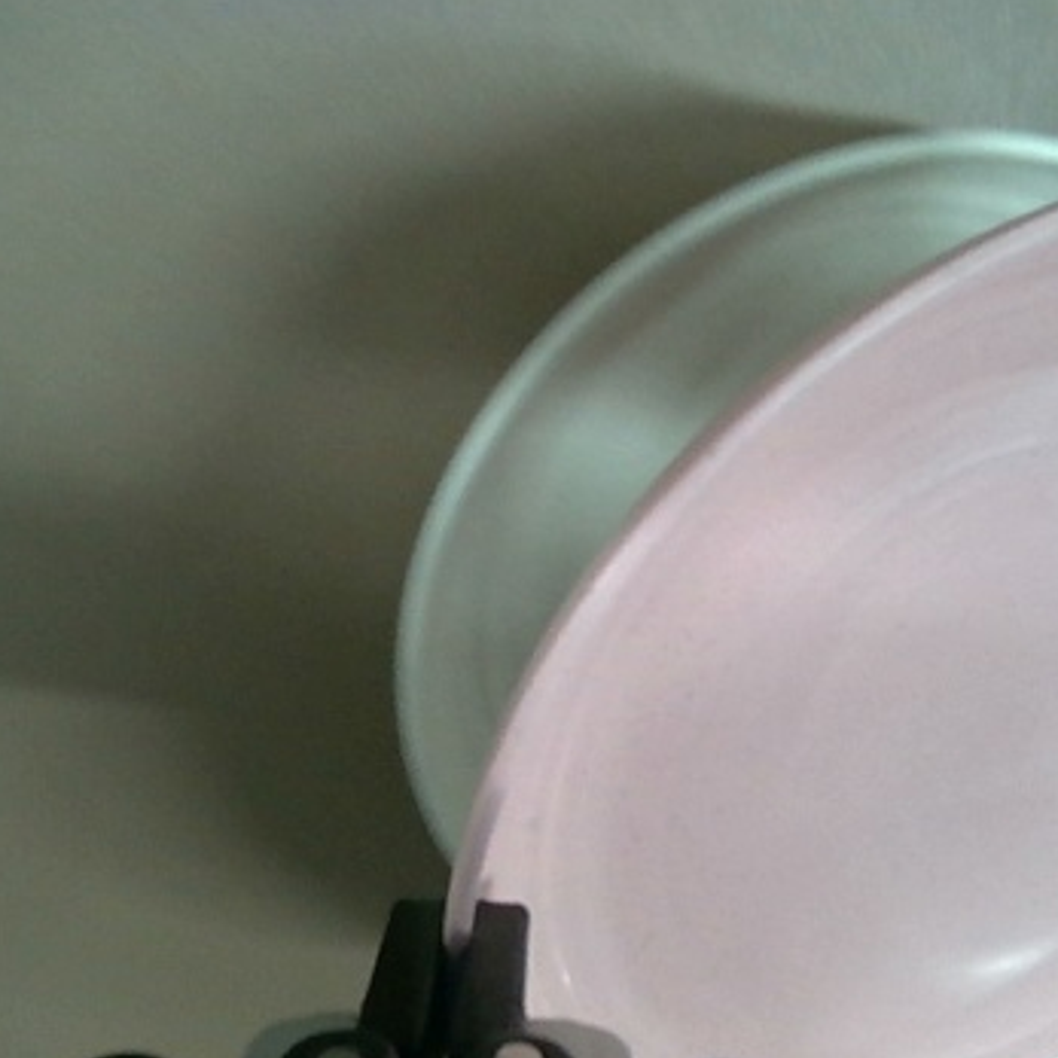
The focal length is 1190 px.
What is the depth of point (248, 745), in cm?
24.8
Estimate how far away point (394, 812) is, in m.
0.26
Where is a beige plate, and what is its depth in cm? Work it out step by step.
Location: (766, 312)
Edge pixels: (396, 692), (961, 132)
Size in pixels = sqrt((961 - 396)**2 + (692 - 132)**2) = 796 px
Real size ~ 15.3 cm
Distance = focal length * real size / size in pixels = 1190 * 15.3 / 796 = 22.9 cm
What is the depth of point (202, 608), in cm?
23.3
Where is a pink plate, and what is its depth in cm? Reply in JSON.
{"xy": [1041, 708], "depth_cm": 18.5}
